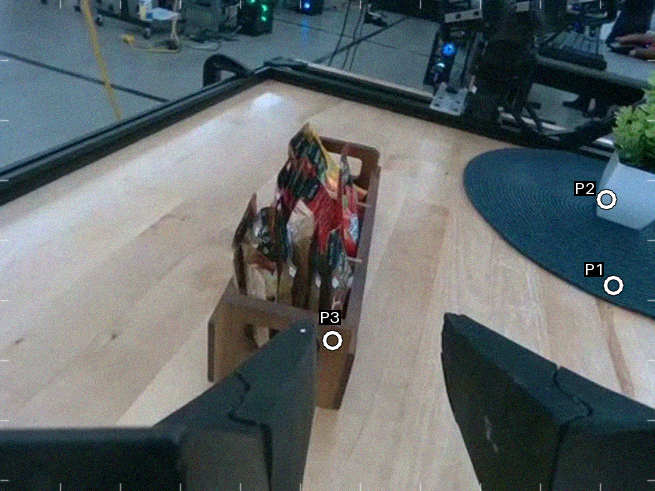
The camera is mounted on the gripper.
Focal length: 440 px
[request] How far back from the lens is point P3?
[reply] 223 mm
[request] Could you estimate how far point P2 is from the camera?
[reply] 497 mm
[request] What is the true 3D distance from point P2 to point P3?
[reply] 430 mm
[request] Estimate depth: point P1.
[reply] 396 mm
